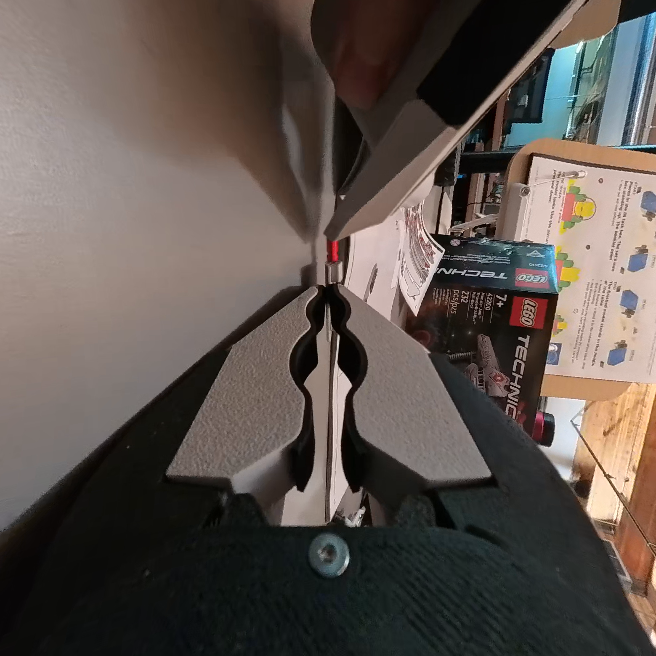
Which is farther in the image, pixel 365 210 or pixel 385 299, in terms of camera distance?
pixel 385 299

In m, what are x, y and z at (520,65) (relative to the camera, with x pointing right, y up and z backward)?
(0.045, 0.061, -0.076)

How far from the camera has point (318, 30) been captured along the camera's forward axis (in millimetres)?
98

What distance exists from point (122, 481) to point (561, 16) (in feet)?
0.41

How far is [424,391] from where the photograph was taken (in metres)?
0.08

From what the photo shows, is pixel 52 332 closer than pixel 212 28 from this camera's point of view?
Yes

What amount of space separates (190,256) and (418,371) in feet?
0.22

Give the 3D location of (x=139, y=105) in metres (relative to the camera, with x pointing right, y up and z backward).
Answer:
(-0.038, 0.046, -0.068)

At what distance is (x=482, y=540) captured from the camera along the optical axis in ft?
0.17

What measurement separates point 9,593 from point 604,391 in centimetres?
62.5

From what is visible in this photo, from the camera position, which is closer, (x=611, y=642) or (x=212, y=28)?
(x=611, y=642)

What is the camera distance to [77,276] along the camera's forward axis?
2.49 inches

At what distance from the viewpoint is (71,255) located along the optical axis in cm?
6.1

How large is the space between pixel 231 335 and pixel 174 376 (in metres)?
0.02

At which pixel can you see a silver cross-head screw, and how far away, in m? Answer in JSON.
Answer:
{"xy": [328, 564], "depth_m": 0.054}

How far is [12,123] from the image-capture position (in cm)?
5.1

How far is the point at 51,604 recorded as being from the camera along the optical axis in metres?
0.05

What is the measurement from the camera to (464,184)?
1.63 m
